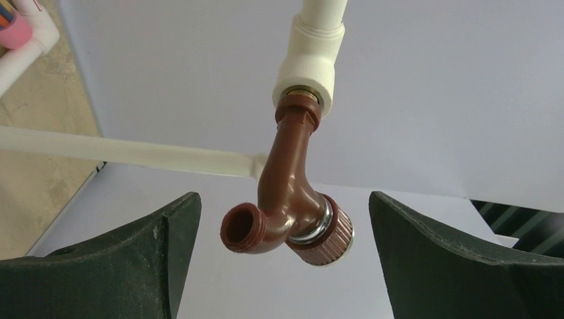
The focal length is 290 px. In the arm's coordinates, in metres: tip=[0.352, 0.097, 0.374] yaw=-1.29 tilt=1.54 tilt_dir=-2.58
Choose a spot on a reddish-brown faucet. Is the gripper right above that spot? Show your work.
Reddish-brown faucet: at (292, 199)
Spot straight below the gripper: (284, 193)
Gap right in the picture: about 0.006 m
Gap up in the picture: about 0.011 m, ignoring height (the point only appears below the landing spot because of the viewpoint)
Picture right, in the arm's axes = (cos(yaw), sin(yaw)) = (cos(-1.29), sin(-1.29)) = (0.277, -0.961)
Picture up, in the arm's axes = (-sin(yaw), cos(yaw)) = (0.961, 0.277)
Move = gap right * picture right + gap up * picture up = 0.006 * (0.277, -0.961) + 0.011 * (0.961, 0.277) = (0.012, -0.003) m
New position = tip + move = (0.352, 0.097) + (0.012, -0.003) = (0.364, 0.094) m
Distance to move = sqrt(0.012^2 + (-0.003)^2) = 0.012 m
Lined up (within 0.02 m)? 0.012 < 0.02, so yes
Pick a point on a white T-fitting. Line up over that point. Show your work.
White T-fitting: at (311, 61)
Spot straight below the gripper: (284, 193)
Gap right in the picture: about 0.051 m
Gap up in the picture: about -0.065 m, ignoring height (the point only appears above the landing spot because of the viewpoint)
Picture right, in the arm's axes = (cos(yaw), sin(yaw)) = (cos(-1.29), sin(-1.29)) = (0.277, -0.961)
Picture up, in the arm's axes = (-sin(yaw), cos(yaw)) = (0.961, 0.277)
Move = gap right * picture right + gap up * picture up = 0.051 * (0.277, -0.961) + (-0.065) * (0.961, 0.277) = (-0.048, -0.067) m
New position = tip + move = (0.352, 0.097) + (-0.048, -0.067) = (0.304, 0.030) m
Distance to move = sqrt((-0.048)^2 + (-0.067)^2) = 0.082 m
Lined up before moving (within 0.02 m)? 0.082 >= 0.02, so no
